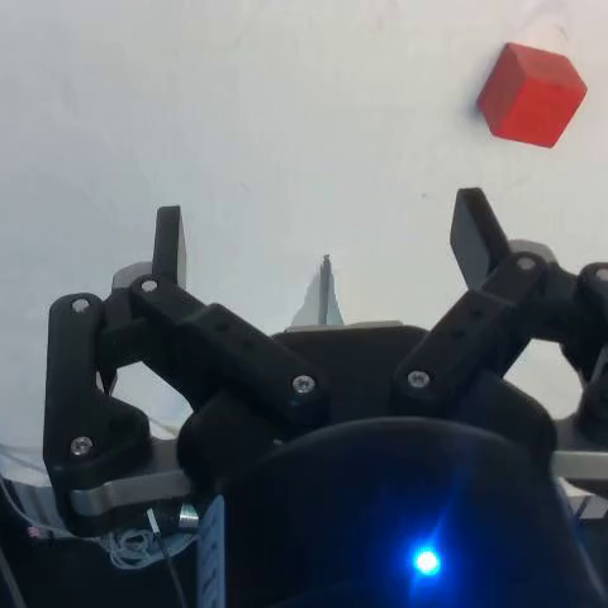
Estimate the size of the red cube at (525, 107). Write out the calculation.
Actual size: about 6.8 cm
Endpoints: (510, 138), (553, 53)
Size in the image = sqrt((553 - 510)^2 + (138 - 53)^2) = 95 px
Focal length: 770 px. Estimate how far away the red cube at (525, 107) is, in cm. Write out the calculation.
Depth = focal length * actual size / size in the image = 770 * 6.8 / 95 = 55.1 cm
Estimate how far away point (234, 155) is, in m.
0.63
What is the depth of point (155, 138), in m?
0.61
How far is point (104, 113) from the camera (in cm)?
59.8
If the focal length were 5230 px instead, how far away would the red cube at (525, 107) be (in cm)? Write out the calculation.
Depth = focal length * actual size / size in the image = 5230 * 6.8 / 95 = 374.4 cm
